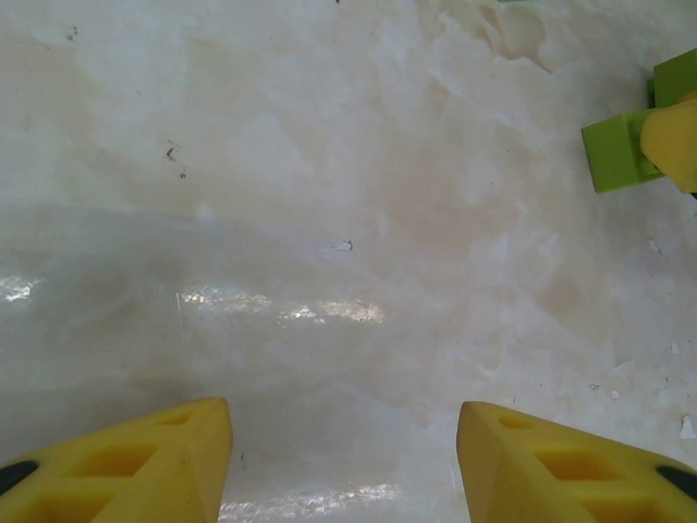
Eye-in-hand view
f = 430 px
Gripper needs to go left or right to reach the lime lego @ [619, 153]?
Right, no doubt.
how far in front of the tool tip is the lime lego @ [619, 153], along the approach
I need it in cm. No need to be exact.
12 cm.
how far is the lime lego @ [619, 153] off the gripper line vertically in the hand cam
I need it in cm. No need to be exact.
Target offset 3 cm up.
